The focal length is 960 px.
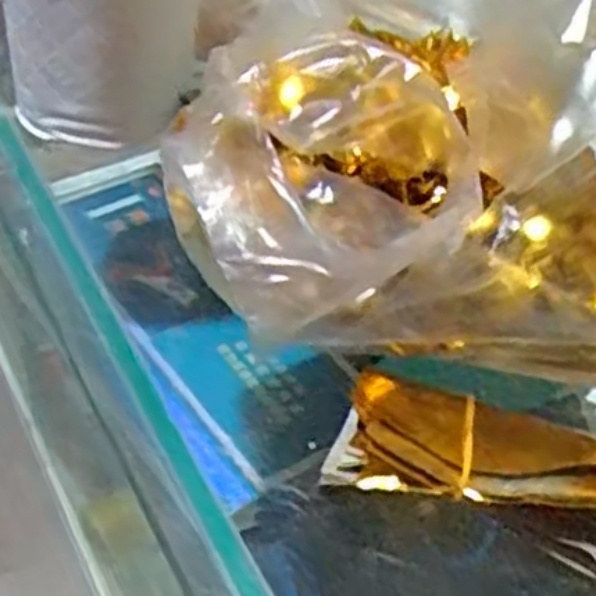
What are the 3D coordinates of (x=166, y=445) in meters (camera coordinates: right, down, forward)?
(-0.057, 0.064, 0.408)

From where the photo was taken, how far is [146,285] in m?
0.586

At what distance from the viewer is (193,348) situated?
1.786 feet

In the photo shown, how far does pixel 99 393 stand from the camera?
0.415 m

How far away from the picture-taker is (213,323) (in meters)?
0.548

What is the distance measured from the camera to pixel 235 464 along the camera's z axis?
49.0cm

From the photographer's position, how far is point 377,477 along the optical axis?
0.318 metres

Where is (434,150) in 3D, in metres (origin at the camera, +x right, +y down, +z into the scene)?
(0.049, -0.051, 0.358)

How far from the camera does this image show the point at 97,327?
40.0 centimetres

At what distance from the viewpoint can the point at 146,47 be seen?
451mm

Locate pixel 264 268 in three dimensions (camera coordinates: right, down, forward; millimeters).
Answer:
(-10, -7, 281)

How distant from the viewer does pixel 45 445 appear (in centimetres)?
63.2
